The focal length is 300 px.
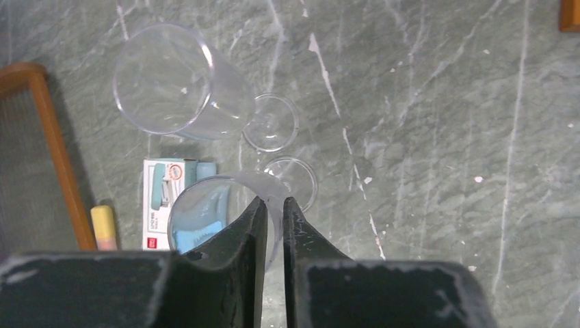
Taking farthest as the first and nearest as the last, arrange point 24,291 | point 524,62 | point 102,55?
1. point 102,55
2. point 524,62
3. point 24,291

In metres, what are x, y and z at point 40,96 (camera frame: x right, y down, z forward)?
(-0.320, -0.089, 0.375)

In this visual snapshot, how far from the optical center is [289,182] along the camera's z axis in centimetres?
34.4

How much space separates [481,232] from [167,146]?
1.227 ft

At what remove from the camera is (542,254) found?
29.7 cm

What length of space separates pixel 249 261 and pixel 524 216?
1.119 feet

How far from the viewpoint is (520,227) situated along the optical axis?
0.300 metres

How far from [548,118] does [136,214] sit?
48.2 centimetres

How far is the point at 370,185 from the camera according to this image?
32.7 centimetres

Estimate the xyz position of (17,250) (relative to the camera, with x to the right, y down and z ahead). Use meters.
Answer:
(-0.386, 0.120, 0.415)

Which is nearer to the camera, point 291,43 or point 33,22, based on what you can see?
point 291,43

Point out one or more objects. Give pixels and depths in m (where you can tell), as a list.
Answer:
- clear wine glass [206,212]
- yellow stick [104,227]: 0.375 m

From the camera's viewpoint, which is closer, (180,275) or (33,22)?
(180,275)

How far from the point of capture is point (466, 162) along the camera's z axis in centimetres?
30.8

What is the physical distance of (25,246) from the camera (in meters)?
0.413

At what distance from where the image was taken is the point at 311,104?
0.336m

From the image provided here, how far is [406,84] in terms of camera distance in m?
0.316

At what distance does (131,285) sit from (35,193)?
1.667ft
